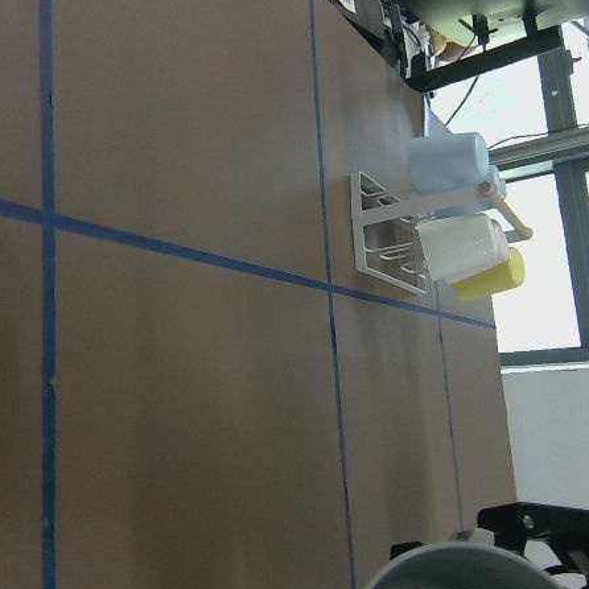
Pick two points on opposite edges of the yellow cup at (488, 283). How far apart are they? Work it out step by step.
True size: about 9.4 cm
Edges: (462, 300), (522, 261)
Size in pixels = sqrt((522 - 462)^2 + (300 - 261)^2) = 72 px
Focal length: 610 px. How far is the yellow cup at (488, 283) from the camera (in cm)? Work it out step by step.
Distance = focal length * true size / size in pixels = 610 * 9.4 / 72 = 79.6 cm
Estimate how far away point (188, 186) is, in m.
0.522
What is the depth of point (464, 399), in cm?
110.1
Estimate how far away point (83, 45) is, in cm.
44.2
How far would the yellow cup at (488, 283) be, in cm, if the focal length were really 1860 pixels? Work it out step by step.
Distance = focal length * true size / size in pixels = 1860 * 9.4 / 72 = 242.8 cm
